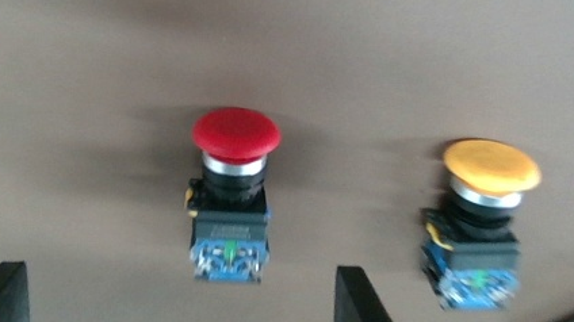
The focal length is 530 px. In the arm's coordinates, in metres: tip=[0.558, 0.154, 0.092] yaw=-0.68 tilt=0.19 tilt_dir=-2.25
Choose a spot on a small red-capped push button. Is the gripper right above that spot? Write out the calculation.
Small red-capped push button: pixel (232, 192)
Where the gripper would land: (197, 150)
Offset right in the picture: about 0.016 m
Offset up in the picture: about -0.009 m
Picture right, in the arm's axes = (cos(yaw), sin(yaw)) = (cos(-0.68), sin(-0.68)) = (0.778, -0.629)
Picture up, in the arm's axes = (-sin(yaw), cos(yaw)) = (0.629, 0.778)
Move = offset right * picture right + offset up * picture up = 0.016 * (0.778, -0.629) + (-0.009) * (0.629, 0.778) = (0.007, -0.017) m
New position = tip + move = (0.558, 0.154) + (0.007, -0.017) = (0.565, 0.137) m
Distance to move = sqrt(0.007^2 + (-0.017)^2) = 0.018 m
Lined up (within 0.02 m)? 0.018 < 0.02, so yes
